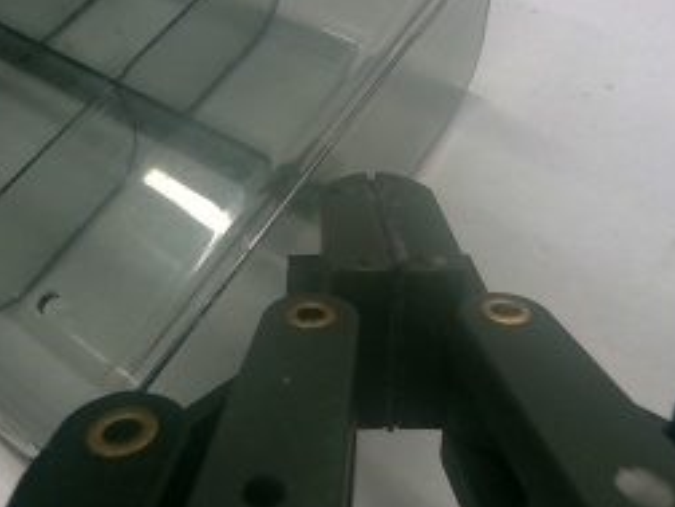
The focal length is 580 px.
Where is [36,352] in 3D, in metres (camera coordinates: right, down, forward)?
(-0.068, 0.022, 0.131)

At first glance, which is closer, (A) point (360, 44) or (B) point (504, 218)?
(B) point (504, 218)

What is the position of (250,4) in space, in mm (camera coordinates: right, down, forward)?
(-27, -77, 175)

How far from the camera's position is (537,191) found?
13.9 cm

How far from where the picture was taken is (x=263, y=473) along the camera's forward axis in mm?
50

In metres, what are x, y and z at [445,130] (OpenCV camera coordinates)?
(0.028, -0.032, 0.149)

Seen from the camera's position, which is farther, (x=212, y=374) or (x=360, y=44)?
(x=360, y=44)

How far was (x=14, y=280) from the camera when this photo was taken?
0.457ft

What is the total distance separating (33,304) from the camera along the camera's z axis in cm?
13.6

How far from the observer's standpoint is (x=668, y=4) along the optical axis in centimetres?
16.2

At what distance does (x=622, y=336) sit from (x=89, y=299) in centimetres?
11.8

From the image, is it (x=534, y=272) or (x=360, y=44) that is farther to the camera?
(x=360, y=44)

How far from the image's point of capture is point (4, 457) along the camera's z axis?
0.121 metres

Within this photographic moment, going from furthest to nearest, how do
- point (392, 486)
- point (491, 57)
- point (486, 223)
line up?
1. point (491, 57)
2. point (486, 223)
3. point (392, 486)

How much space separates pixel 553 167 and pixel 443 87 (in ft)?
0.111

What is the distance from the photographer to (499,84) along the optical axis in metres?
0.155

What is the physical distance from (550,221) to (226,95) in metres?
0.091

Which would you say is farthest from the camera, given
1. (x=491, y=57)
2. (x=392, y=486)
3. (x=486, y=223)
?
(x=491, y=57)

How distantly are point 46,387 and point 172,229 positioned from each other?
4.5 centimetres

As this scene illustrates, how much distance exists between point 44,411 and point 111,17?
4.80 inches

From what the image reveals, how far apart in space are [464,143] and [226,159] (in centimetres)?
6.1

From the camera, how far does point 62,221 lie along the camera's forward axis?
0.145 m

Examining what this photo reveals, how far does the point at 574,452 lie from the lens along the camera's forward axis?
51mm
